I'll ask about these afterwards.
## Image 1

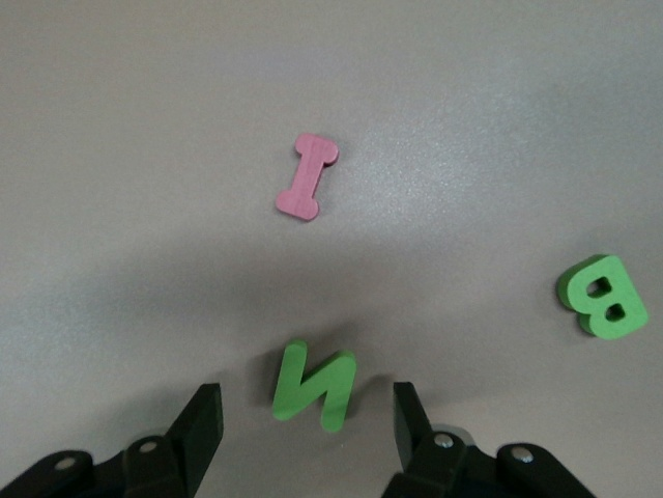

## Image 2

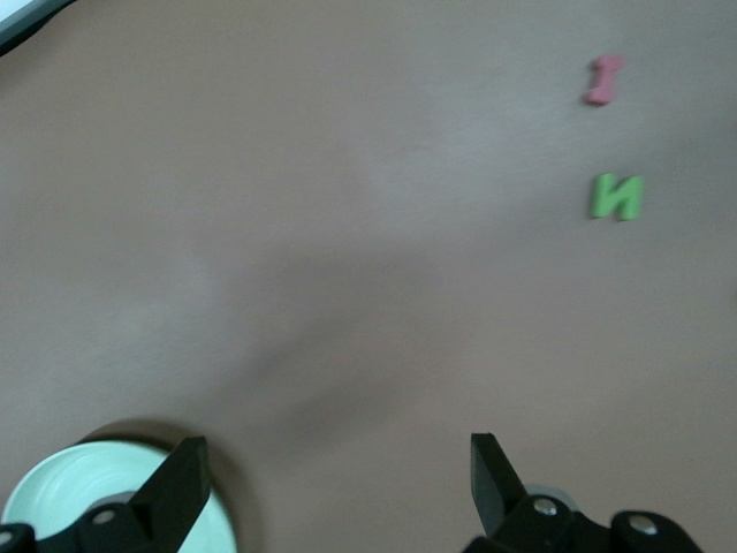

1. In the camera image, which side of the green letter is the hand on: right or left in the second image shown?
left
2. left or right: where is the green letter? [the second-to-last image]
right
